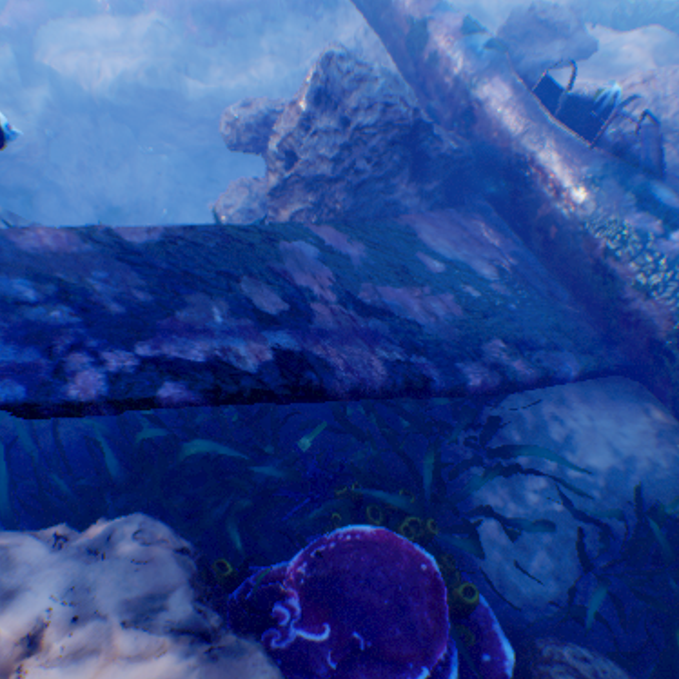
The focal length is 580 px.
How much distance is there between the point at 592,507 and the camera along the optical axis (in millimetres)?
4947

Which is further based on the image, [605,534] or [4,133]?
[605,534]

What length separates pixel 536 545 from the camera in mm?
4709

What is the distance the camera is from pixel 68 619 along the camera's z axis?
300 centimetres

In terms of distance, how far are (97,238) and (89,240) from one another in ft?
0.21

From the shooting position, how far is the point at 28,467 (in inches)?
203

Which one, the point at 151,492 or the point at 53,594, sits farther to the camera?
the point at 151,492

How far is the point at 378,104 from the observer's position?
6.31 m

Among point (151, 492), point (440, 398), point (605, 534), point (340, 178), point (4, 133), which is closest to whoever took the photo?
point (4, 133)

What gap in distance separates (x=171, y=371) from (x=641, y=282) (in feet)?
15.1

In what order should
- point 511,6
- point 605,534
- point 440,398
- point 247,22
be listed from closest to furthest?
point 605,534 < point 440,398 < point 511,6 < point 247,22

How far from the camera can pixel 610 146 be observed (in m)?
6.17

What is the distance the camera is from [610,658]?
4095 mm

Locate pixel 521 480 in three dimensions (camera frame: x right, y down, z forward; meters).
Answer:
(1.60, 1.24, 5.07)

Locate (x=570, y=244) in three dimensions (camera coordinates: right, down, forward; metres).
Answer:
(2.46, -1.00, 6.28)

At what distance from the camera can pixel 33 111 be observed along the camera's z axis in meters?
13.3

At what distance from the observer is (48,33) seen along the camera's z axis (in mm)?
15443

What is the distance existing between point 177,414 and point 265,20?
45.7ft

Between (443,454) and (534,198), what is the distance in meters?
3.23

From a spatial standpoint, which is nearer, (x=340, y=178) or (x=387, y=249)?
(x=387, y=249)

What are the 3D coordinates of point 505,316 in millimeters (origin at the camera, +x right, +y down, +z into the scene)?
(1633, -210, 5776)

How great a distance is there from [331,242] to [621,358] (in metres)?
3.14

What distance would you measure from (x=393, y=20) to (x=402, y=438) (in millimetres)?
6581
